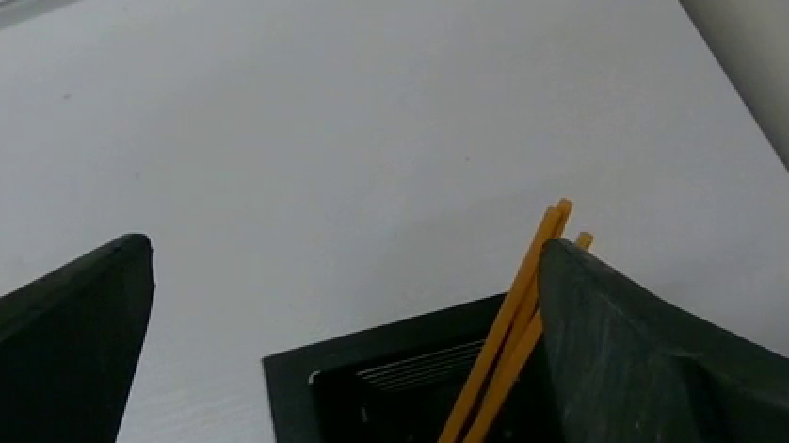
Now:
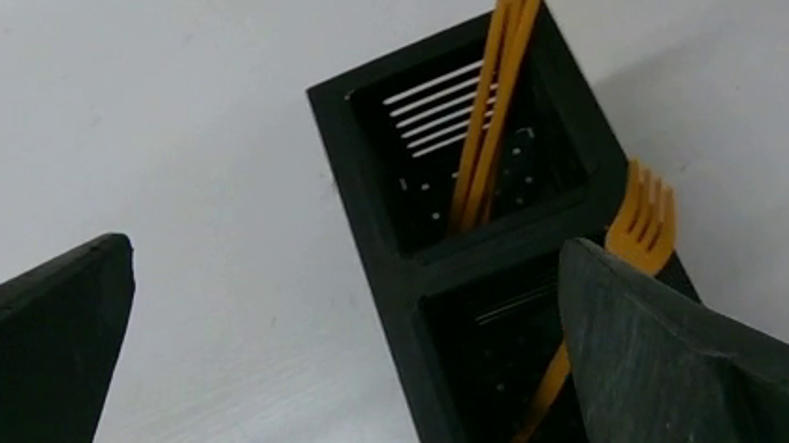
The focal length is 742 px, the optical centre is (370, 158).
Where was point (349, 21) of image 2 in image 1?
[325, 186]
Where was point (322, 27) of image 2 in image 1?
[294, 188]
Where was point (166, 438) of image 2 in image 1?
out of view
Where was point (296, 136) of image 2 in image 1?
[249, 318]
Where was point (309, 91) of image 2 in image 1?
[269, 357]
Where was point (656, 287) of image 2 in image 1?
on the gripper
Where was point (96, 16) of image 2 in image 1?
[41, 127]
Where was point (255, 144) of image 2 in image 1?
[201, 318]
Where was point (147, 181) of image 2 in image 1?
hidden
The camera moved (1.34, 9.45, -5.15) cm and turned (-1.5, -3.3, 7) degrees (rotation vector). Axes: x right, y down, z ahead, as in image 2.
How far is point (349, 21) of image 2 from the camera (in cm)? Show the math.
In image 1: (325, 186)
Lens distortion: small
Corrected for the turn = (325, 186) rotated by (1.5, 3.3, -7) degrees = (370, 169)
Shift in y = 169 − 21 = 148 px
Pixels from centre = 169 − 158 = 11 px
Depth = (focal length × move down − pixels from centre × move ahead) ÷ shift = (742 × 9.45 − 11 × (-5.15)) ÷ 148 = (7011.9 − (-56.65)) ÷ 148 = 7068.55 ÷ 148 = 47.8 cm
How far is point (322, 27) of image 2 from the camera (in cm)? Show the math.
In image 1: (294, 188)
Lens distortion: small
Corrected for the turn = (294, 188) rotated by (1.5, 3.3, -7) degrees = (340, 175)
Shift in y = 175 − 27 = 148 px
Pixels from centre = 175 − 158 = 17 px
Depth = (focal length × move down − pixels from centre × move ahead) ÷ shift = (742 × 9.45 − 17 × (-5.15)) ÷ 148 = (7011.9 − (-87.55)) ÷ 148 = 7099.45 ÷ 148 = 48.0 cm
